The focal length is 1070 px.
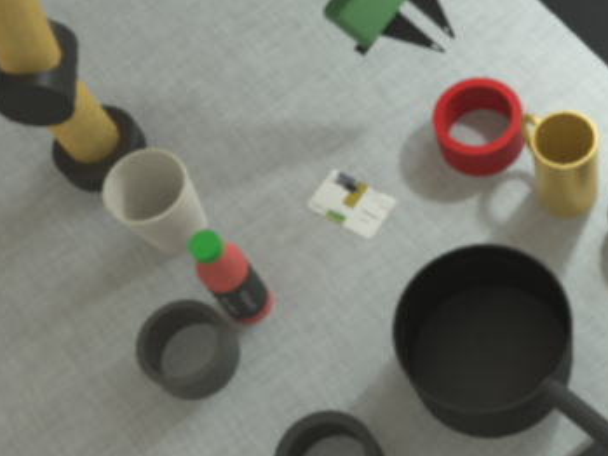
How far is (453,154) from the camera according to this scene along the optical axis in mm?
1134

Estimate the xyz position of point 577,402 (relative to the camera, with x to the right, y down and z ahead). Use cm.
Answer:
(24.1, 15.5, 91.9)

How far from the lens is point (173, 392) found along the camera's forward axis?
3.632ft

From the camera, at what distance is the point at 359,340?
1108 millimetres

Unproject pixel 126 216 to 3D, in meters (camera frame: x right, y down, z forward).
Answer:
(-0.181, -0.011, 1.167)

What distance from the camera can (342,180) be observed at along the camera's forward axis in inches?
47.17

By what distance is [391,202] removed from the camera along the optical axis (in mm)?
1170

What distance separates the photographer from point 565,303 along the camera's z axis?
98.1 cm

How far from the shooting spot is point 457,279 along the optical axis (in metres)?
1.07

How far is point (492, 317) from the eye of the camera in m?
1.08

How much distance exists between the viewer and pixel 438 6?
108.9cm
